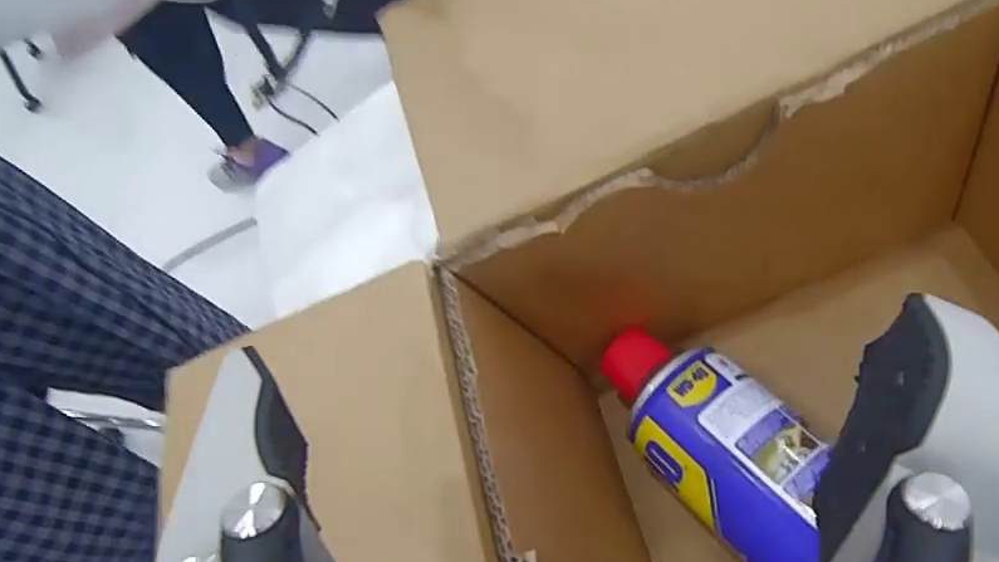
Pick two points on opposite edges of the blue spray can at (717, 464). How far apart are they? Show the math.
Physical size ~ 6.3 cm
Edge pixels: (681, 503), (780, 400)
Size in pixels = sqrt((780 - 681)**2 + (503 - 400)**2) = 143 px
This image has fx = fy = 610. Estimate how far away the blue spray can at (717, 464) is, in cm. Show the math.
Distance from the camera = focal length * physical size / size in pixels = 610 * 6.3 / 143 = 26.9 cm
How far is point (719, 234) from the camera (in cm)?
26.1
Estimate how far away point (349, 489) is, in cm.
20.0
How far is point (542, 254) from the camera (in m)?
0.238
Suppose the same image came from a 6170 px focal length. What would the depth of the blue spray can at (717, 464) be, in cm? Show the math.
Distance from the camera = focal length * physical size / size in pixels = 6170 * 6.3 / 143 = 271.8 cm
